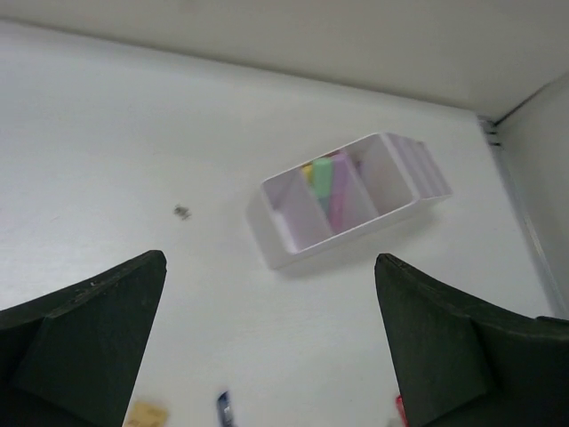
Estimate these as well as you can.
Q1. What distance separates point (287, 294) from the camera in cm?
A1. 43.8 centimeters

Q2. Is the gap between the camera and point (359, 116) smaller than 100 centimeters? True or false?
A2. true

Q3. Point (538, 334) or point (382, 261), farther from camera?
A3. point (382, 261)

